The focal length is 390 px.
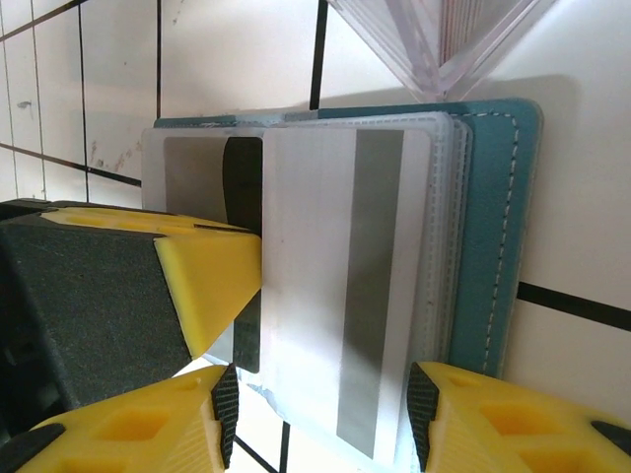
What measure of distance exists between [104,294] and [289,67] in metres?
0.087

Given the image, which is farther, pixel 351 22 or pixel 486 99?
pixel 351 22

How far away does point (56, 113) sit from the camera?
0.286 metres

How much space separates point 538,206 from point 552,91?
0.077 feet

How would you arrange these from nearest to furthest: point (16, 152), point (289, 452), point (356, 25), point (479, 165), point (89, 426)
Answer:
point (89, 426) → point (479, 165) → point (356, 25) → point (289, 452) → point (16, 152)

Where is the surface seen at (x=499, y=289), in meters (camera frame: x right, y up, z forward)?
(0.040, -0.011, 0.085)

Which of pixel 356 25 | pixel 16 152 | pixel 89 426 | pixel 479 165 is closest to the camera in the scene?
pixel 89 426

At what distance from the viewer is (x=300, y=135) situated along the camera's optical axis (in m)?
0.107

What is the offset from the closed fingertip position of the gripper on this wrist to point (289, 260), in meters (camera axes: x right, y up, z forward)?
(-0.010, 0.028, 0.023)

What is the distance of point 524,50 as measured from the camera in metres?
0.081

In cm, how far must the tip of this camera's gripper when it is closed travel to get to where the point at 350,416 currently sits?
2.3

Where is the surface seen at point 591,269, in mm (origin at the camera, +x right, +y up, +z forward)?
(55, -6, 77)

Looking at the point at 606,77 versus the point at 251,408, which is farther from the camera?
the point at 251,408

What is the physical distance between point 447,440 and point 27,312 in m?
0.099

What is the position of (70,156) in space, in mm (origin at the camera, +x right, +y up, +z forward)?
(-174, 60, 275)

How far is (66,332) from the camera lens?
0.095 metres

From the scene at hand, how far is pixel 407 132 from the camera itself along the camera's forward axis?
8.5cm

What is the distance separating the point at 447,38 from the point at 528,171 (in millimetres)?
37

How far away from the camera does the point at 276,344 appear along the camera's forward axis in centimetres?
12.6

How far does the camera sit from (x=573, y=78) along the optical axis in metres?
0.076

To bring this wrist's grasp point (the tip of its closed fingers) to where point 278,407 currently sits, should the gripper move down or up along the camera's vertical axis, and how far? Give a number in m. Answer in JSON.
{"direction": "down", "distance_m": 0.022}

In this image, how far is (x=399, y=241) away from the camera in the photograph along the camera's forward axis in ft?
0.295

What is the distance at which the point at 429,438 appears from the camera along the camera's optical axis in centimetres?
8.2

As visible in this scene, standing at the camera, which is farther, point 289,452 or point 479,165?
point 289,452

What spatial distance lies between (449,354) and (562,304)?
0.027m

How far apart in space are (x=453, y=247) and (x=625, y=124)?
1.51 inches

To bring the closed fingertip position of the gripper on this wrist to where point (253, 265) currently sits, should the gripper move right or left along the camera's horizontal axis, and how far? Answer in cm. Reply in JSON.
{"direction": "left", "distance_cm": 2.1}
